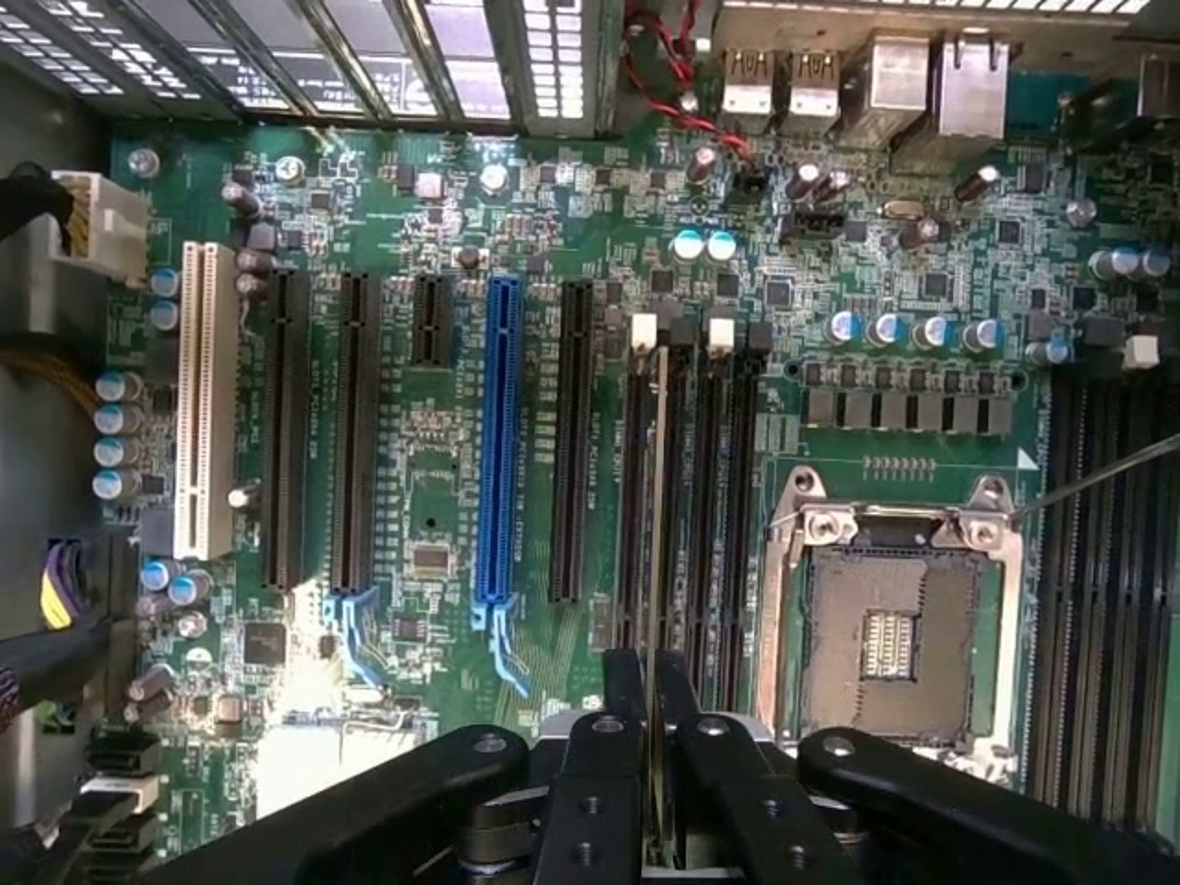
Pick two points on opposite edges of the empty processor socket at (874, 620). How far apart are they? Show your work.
Actual span: about 7.7 cm
Edge pixels: (760, 614), (1017, 629)
Span in the image = sqrt((1017 - 760)^2 + (629 - 614)^2) = 257 px
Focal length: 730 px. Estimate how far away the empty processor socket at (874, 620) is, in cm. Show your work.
Distance = focal length * actual span / span in the image = 730 * 7.7 / 257 = 21.9 cm
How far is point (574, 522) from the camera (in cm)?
20.7
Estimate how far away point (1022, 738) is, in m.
0.214
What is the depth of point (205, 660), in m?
0.211
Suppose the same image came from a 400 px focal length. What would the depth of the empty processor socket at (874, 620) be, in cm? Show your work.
Distance = focal length * actual span / span in the image = 400 * 7.7 / 257 = 12.0 cm
